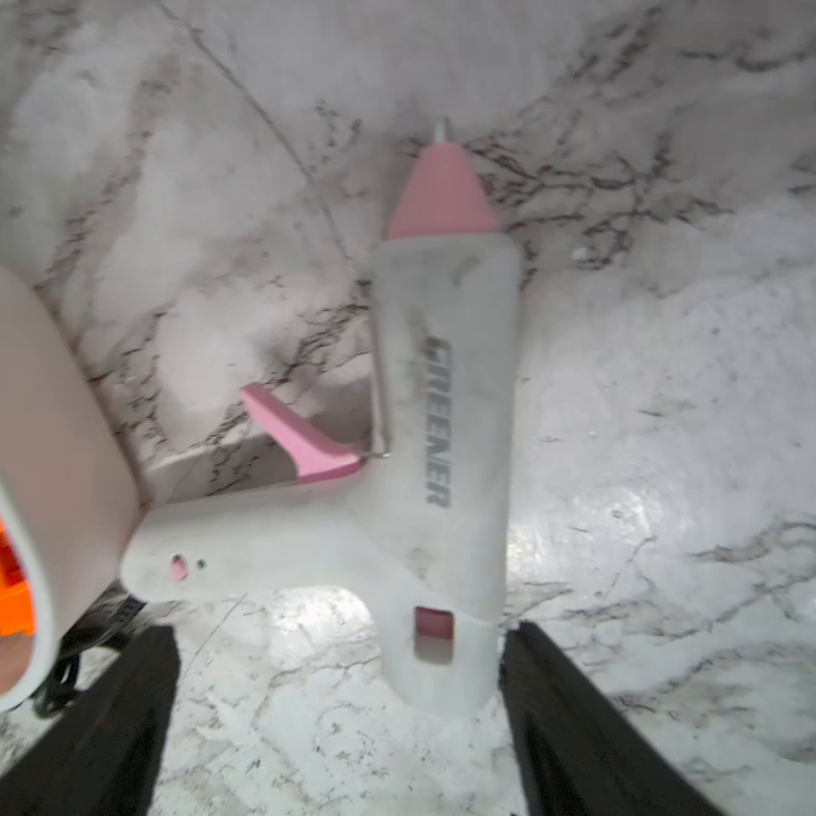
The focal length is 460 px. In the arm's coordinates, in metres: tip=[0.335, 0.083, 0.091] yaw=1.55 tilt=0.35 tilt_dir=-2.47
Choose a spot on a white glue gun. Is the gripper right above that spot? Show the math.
White glue gun: at (390, 528)
Spot straight below the gripper: (377, 548)
Gap right in the picture ≈ 0.004 m
Gap up in the picture ≈ 0.007 m
Picture right, in the arm's axes = (cos(yaw), sin(yaw)) = (cos(1.55), sin(1.55)) = (0.021, 1.000)
Picture up, in the arm's axes = (-sin(yaw), cos(yaw)) = (-1.000, 0.021)
Move = gap right · picture right + gap up · picture up = 0.004 · (0.021, 1.000) + 0.007 · (-1.000, 0.021) = (-0.007, 0.004) m
Target = tip + move = (0.335, 0.083) + (-0.007, 0.004) = (0.328, 0.087) m
Distance to move = √((-0.007)² + 0.004²) = 0.008 m
Lined up (within 0.02 m)? 0.008 < 0.02, so yes
